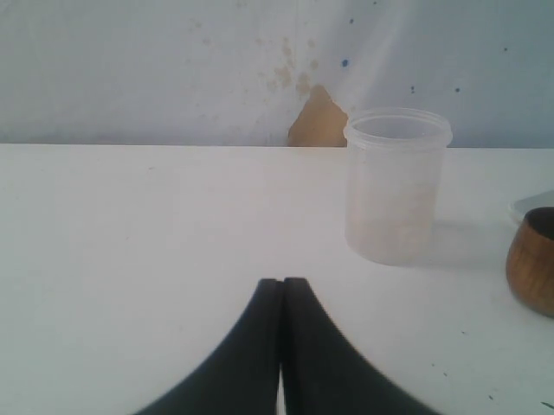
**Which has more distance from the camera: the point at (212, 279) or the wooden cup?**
The point at (212, 279).

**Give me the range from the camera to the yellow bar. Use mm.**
I don't see a yellow bar.

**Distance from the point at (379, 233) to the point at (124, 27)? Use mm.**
551 millimeters.

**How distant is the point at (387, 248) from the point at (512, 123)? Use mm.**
449 millimeters.

